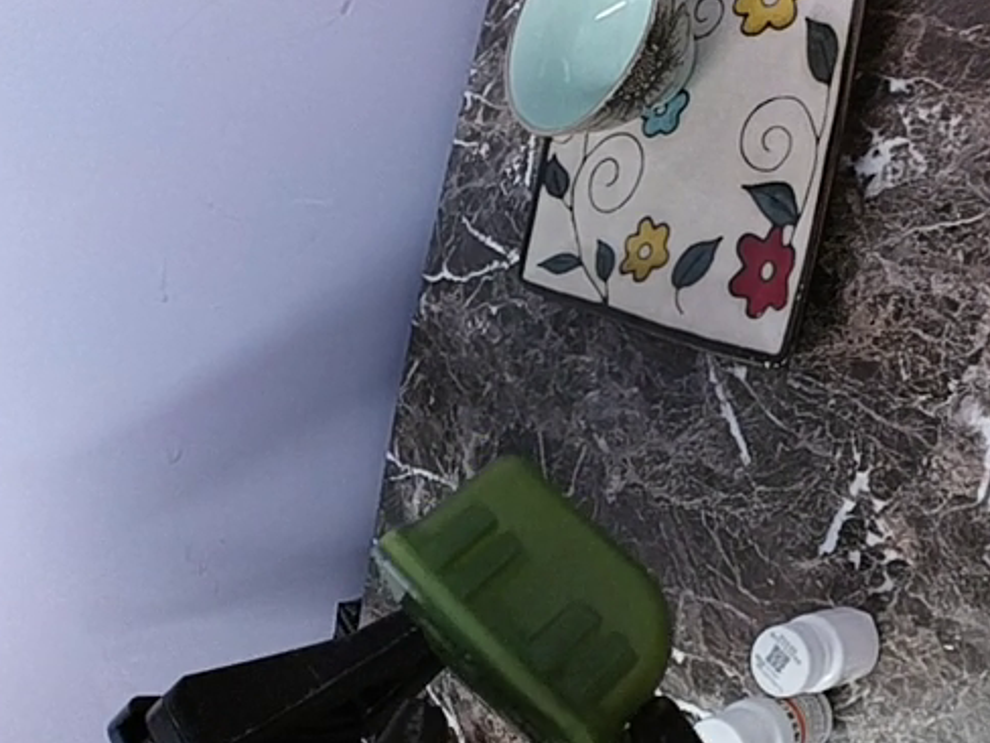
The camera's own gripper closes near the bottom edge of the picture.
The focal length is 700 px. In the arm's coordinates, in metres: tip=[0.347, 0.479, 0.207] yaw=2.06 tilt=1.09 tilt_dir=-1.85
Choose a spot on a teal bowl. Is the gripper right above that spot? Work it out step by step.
Teal bowl: at (601, 47)
Going straight down, the gripper lands at: (980, 588)
Error right in the image ≈ -0.138 m
Error up in the image ≈ 0.274 m
Image right, in the arm's axes = (cos(yaw), sin(yaw)) = (cos(2.06), sin(2.06)) = (-0.470, 0.883)
Image up, in the arm's axes = (-sin(yaw), cos(yaw)) = (-0.883, -0.470)
Move = error right × image right + error up × image up = -0.138 × (-0.470, 0.883) + 0.274 × (-0.883, -0.470) = (-0.177, -0.251) m
New position = tip + move = (0.347, 0.479) + (-0.177, -0.251) = (0.170, 0.228) m
Length of the move = √((-0.177)² + (-0.251)²) = 0.307 m
Lined up (within 0.02 m)? 0.307 ≥ 0.02, so no
